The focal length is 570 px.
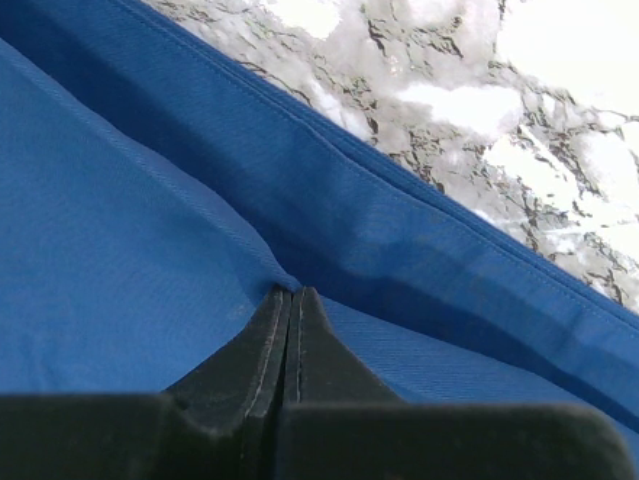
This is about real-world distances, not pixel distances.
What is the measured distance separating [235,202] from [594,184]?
12.3 centimetres

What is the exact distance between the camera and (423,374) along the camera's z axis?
0.604ft

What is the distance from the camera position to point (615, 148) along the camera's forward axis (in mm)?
188

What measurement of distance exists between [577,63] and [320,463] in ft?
0.604

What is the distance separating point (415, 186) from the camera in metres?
0.192

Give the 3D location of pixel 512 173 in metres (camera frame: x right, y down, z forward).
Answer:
(0.065, -0.023, 0.192)

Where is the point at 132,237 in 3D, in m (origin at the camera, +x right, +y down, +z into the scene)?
(-0.061, -0.001, 0.185)

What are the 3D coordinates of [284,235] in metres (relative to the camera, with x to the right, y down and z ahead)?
(-0.012, -0.002, 0.201)

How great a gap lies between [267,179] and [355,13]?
61 millimetres

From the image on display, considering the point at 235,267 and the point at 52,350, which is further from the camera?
the point at 52,350

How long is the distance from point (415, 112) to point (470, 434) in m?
0.165

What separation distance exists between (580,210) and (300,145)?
0.099 meters

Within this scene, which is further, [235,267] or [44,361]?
[44,361]

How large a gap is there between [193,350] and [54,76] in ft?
0.339

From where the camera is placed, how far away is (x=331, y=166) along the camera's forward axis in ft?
0.618

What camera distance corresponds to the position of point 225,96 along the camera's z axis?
0.186 meters

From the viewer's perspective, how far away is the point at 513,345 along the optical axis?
20.7 centimetres

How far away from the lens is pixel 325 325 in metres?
0.113

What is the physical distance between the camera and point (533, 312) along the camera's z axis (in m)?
0.203

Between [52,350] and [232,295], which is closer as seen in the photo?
[232,295]

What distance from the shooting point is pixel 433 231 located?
0.638 feet
